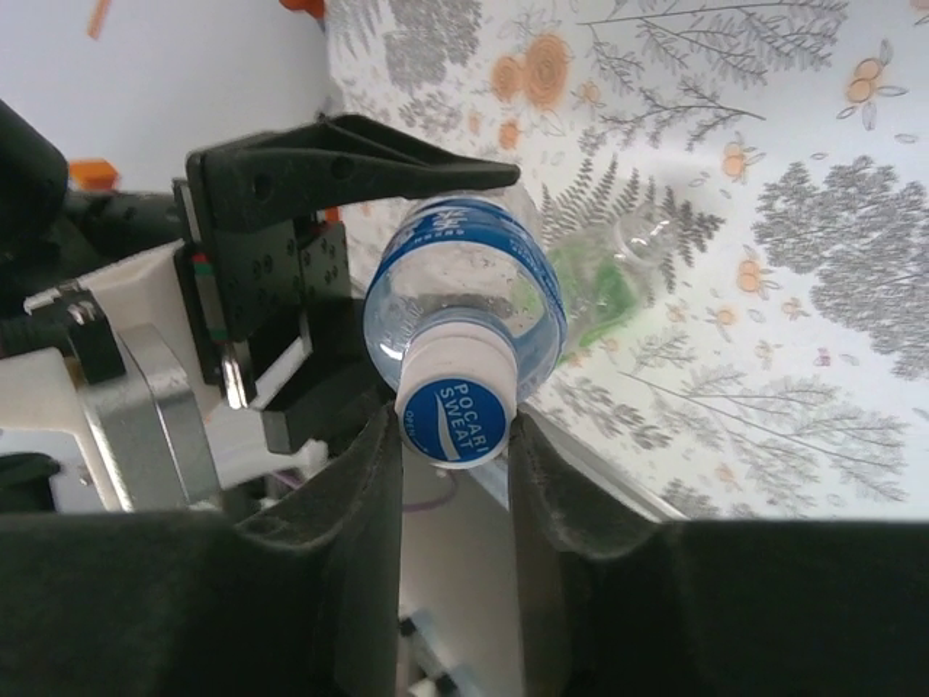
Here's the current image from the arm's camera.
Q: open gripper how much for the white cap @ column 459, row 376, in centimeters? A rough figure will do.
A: 3 centimeters
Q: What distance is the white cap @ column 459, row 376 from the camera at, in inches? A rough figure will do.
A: 5 inches
